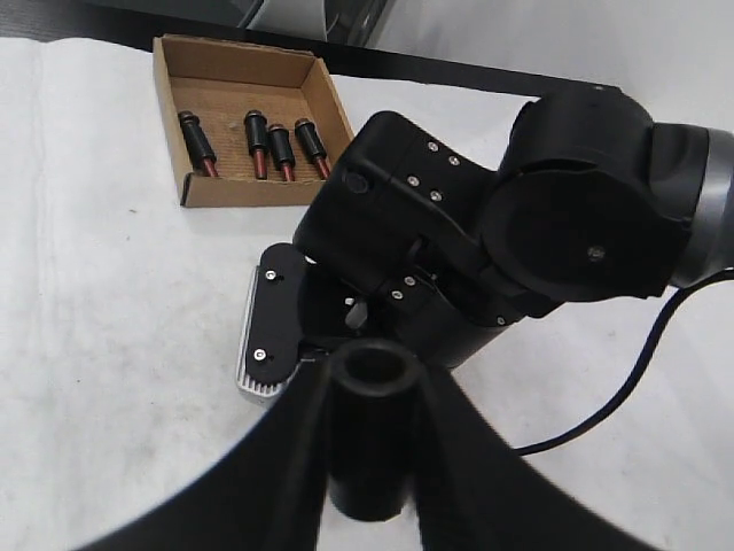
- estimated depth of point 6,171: 403 millimetres.
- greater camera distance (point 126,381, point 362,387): Point 126,381.
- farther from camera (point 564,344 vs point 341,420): Point 564,344.
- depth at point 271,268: 279 millimetres.
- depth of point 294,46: 621 millimetres.
